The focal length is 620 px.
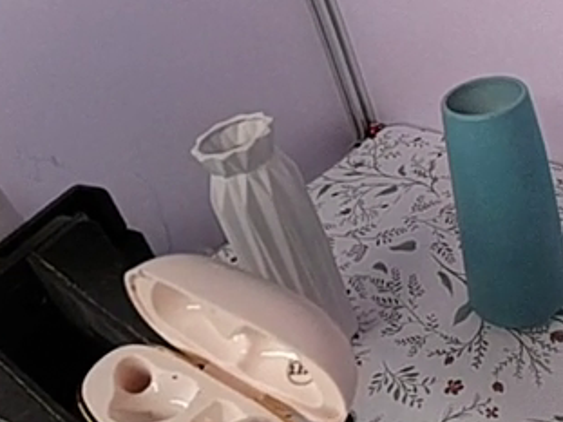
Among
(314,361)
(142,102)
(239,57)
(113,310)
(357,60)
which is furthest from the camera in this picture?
(357,60)

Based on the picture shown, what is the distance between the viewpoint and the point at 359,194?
0.804 metres

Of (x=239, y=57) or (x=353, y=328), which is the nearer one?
(x=353, y=328)

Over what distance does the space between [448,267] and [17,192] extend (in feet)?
1.656

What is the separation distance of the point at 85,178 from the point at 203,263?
26.60 inches

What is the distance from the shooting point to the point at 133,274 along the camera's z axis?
120mm

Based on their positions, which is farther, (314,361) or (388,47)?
(388,47)

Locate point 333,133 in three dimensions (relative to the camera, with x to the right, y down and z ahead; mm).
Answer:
(83, -122, 962)

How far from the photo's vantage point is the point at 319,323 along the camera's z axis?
102 mm

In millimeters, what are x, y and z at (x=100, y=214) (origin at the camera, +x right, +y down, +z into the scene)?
(-56, 1, 187)

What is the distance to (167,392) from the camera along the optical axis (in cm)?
11.6

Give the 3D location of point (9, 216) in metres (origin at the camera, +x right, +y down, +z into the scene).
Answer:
(-0.083, 0.002, 0.178)

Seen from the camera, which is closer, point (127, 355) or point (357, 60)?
point (127, 355)

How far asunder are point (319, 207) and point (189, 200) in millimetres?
180

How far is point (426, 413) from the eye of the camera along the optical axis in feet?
1.636

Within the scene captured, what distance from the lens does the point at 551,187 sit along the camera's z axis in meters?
0.473

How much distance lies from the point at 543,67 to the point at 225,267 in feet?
2.083

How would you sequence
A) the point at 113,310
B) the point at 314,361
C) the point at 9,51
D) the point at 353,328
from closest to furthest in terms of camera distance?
1. the point at 314,361
2. the point at 113,310
3. the point at 353,328
4. the point at 9,51

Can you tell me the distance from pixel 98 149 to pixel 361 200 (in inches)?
13.39

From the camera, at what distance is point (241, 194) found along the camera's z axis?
0.487 metres

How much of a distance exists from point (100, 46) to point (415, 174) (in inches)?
16.91

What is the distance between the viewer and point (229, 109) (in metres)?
0.843

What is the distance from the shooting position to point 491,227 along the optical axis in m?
0.479
